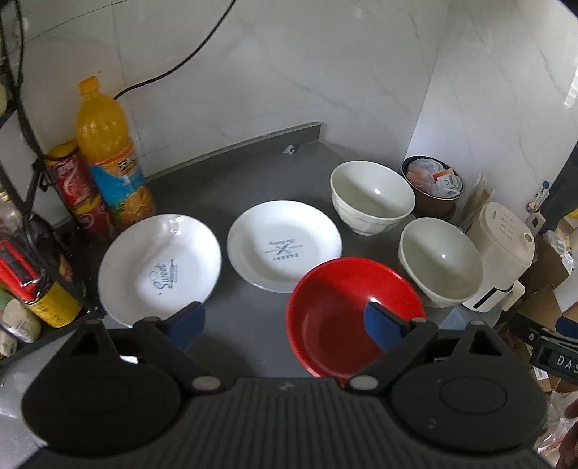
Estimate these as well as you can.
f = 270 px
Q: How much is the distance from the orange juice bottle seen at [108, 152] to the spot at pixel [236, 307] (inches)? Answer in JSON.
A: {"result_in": 11.4}
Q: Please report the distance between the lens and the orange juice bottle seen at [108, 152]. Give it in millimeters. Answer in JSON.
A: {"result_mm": 303}
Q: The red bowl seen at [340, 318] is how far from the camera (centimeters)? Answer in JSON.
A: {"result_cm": 34.0}
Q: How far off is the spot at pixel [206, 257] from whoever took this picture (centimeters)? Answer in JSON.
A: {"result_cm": 39.7}
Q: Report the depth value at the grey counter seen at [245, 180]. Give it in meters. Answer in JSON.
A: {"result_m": 0.535}
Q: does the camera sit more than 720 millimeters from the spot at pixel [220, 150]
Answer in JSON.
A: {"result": false}
